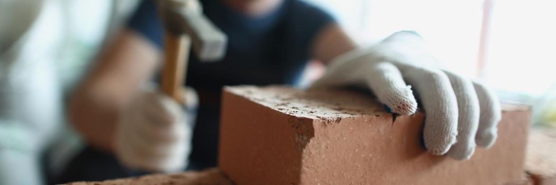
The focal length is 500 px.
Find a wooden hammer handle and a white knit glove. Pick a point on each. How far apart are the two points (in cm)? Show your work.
Wooden hammer handle: at (175, 64), depth ≈ 72.1 cm
White knit glove: at (433, 88), depth ≈ 44.2 cm
Offset in the image plane ≈ 28.9 cm
Depth offset = 72.1 - 44.2 = 27.9 cm
Distance = √(offset in the image plane² + depth offset²) = √(28.9² + 27.9²) = 40.2 cm
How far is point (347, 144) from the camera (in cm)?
42.2
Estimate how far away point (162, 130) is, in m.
0.821
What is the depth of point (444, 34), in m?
1.001
